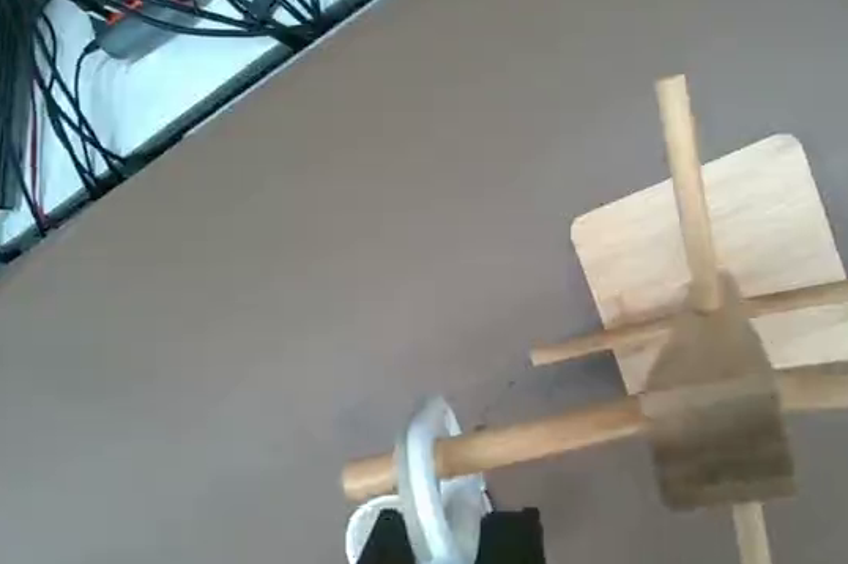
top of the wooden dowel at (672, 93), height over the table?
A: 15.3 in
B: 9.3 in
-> B: 9.3 in
